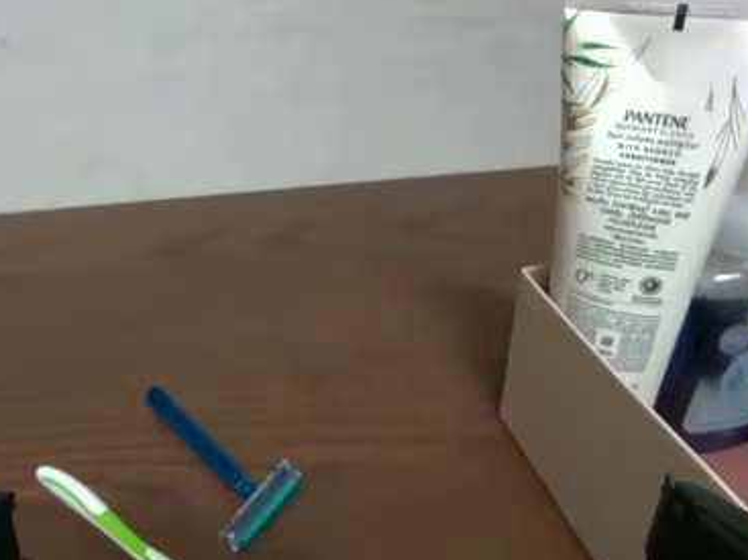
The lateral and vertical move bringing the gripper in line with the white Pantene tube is 0.122 metres right and 0.043 metres up.
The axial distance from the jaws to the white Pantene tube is 0.167 metres.
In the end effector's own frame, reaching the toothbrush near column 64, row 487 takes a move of 0.120 metres left, 0.147 metres down and 0.163 metres forward.
